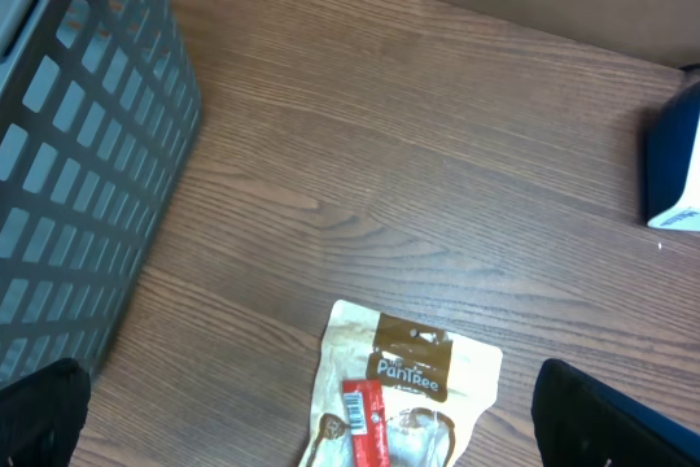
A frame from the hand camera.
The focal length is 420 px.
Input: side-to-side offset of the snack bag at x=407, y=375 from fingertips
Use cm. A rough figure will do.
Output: Right: 9 centimeters
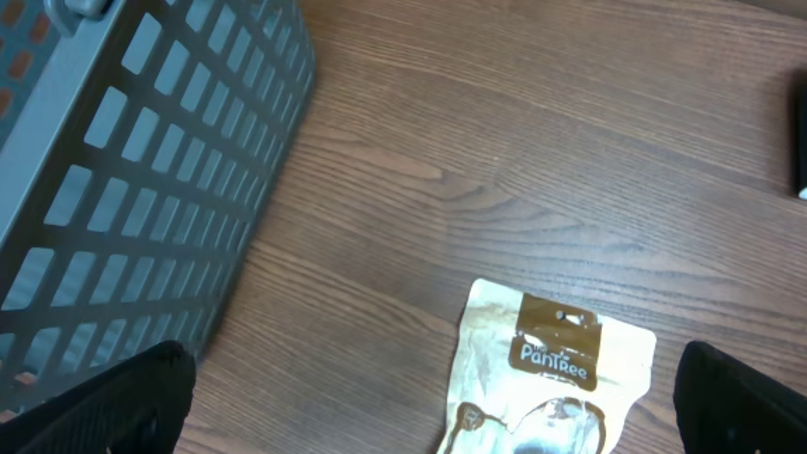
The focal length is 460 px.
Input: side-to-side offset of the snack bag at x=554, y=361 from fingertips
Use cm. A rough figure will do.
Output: Right: 10 centimeters
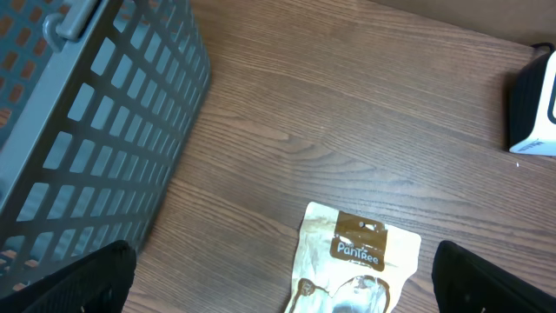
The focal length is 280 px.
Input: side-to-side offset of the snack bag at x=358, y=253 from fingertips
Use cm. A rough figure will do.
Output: Right: 10 centimeters
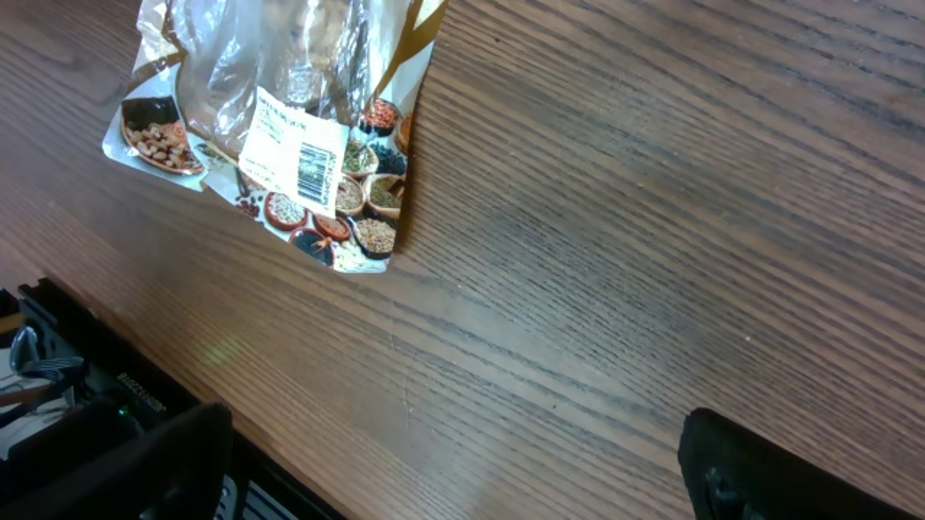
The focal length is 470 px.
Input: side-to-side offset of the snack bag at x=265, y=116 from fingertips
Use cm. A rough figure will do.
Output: Left: 8 centimeters
